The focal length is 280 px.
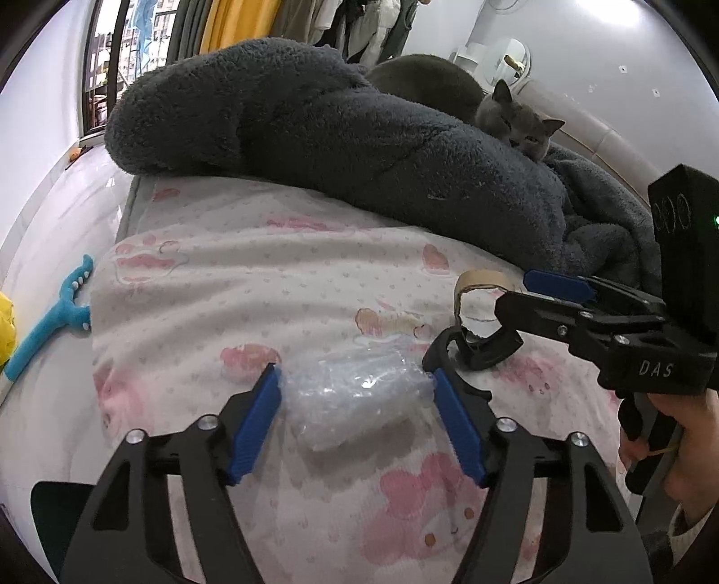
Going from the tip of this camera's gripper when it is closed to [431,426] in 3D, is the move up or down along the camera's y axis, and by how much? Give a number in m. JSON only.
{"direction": "down", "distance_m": 0.028}

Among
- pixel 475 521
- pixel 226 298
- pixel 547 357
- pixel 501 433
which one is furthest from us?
pixel 547 357

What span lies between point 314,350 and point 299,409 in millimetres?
36

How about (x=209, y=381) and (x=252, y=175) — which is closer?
(x=209, y=381)

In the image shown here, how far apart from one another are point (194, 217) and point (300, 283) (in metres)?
0.105

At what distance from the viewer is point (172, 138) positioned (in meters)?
0.158

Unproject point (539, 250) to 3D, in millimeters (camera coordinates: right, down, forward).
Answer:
(199, -52, 253)

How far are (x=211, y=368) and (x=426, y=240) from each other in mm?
191

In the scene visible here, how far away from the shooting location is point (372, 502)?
89 millimetres

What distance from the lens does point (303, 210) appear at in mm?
219

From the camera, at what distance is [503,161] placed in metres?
0.230

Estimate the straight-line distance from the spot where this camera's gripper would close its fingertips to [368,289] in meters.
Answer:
0.060

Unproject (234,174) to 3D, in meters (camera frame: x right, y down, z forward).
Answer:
(-0.114, -0.114, 0.219)

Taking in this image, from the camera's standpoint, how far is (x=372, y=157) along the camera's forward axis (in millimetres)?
221

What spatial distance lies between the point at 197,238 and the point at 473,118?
0.354 meters

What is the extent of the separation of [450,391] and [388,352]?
0.117ft

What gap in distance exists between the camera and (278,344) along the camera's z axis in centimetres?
12.6

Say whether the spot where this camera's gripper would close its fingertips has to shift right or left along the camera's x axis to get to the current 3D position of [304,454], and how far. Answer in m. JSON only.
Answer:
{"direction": "left", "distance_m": 0.021}

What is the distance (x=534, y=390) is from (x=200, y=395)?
0.201m

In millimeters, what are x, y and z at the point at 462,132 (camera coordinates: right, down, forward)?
(105, -166, 227)

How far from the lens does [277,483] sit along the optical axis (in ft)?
0.283

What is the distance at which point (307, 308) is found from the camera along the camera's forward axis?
0.471ft

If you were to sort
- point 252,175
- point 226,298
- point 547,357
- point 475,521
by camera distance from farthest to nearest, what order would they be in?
point 252,175 > point 547,357 > point 226,298 > point 475,521

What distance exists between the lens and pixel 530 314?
0.115m

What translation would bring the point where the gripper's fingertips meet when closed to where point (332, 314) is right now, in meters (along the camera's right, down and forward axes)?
(-0.013, -0.026, 0.016)

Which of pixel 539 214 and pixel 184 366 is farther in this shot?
pixel 539 214

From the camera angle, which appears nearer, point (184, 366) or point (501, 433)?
point (501, 433)
